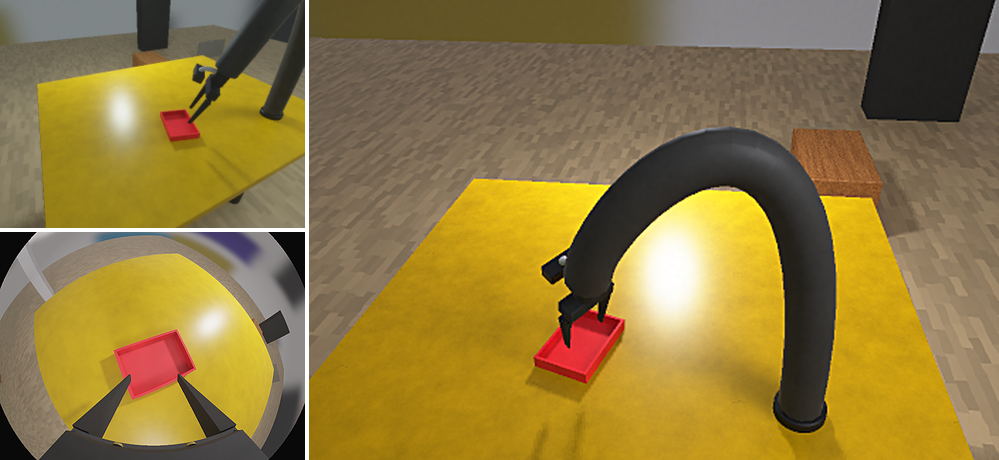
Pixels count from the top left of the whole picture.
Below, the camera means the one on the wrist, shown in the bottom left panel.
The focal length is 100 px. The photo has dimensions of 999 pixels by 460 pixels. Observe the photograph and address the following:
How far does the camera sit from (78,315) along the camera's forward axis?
0.244 metres

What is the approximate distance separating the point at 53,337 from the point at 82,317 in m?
0.123

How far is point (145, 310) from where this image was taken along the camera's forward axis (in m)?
0.282

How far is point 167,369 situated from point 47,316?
0.459 m

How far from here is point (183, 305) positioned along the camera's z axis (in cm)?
31.5

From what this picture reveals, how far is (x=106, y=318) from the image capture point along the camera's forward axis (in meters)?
0.255

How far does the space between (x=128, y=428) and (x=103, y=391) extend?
10.6 cm

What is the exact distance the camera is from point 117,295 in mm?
286

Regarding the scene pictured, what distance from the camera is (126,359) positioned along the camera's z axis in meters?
0.227

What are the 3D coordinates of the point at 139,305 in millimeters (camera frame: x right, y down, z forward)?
(-38, -122, 285)

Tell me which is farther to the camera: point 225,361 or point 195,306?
point 195,306

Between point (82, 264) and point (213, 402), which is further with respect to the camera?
point (82, 264)

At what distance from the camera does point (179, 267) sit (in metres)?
0.421

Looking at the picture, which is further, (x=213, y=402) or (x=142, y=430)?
(x=213, y=402)

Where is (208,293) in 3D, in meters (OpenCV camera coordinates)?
(0.263, -0.250, 0.380)

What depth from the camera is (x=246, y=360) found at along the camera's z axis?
0.977ft

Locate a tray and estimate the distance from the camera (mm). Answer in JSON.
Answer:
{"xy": [154, 362], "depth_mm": 234}

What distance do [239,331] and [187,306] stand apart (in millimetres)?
288
